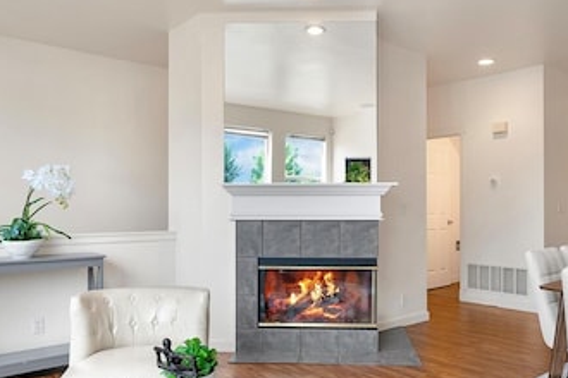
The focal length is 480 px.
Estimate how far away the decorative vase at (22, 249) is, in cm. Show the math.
Edges: (0, 245), (44, 243)
Real span ≈ 31.1 cm
Span in pixels = √((44 − 0)² + (245 − 243)²) = 44 px
Depth = focal length × real span ÷ span in pixels = 480 × 31.1 ÷ 44 = 339.3 cm
